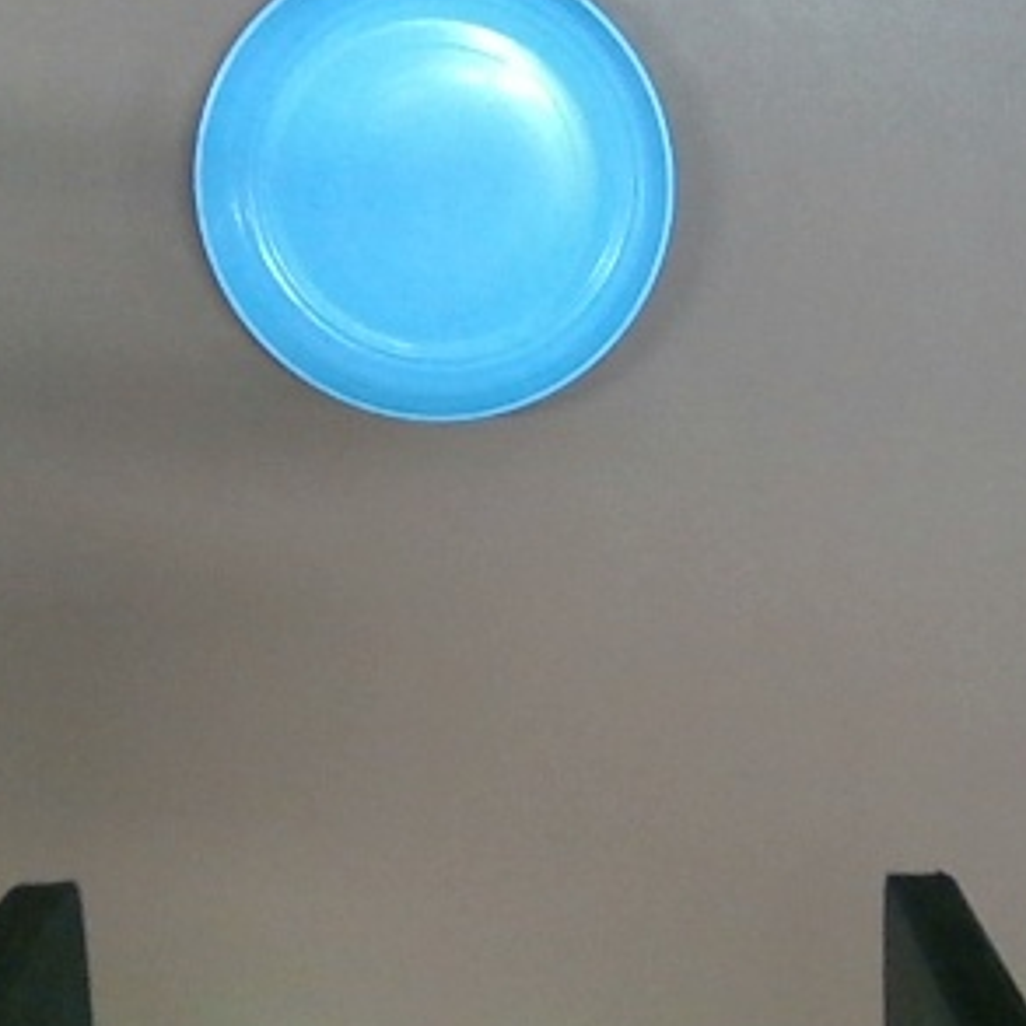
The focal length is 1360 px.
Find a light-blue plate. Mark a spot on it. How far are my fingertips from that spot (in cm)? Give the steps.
Where the fingertips would meet: at (487, 898), depth ≈ 16.4 cm
Light-blue plate: at (432, 152), depth ≈ 56.8 cm
Forward = object depth − fingertip depth = 56.8 − 16.4 = 40.4 cm
Right of the fingertips ≈ -4.9 cm
Down from the fingertips ≈ -16.6 cm
Total distance = √(forward² + right² + down²) = √(40.4² + (-4.9)² + (-16.6)²) = 44.0 cm
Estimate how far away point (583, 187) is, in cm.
57.3
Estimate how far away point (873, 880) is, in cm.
67.8
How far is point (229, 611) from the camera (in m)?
0.63
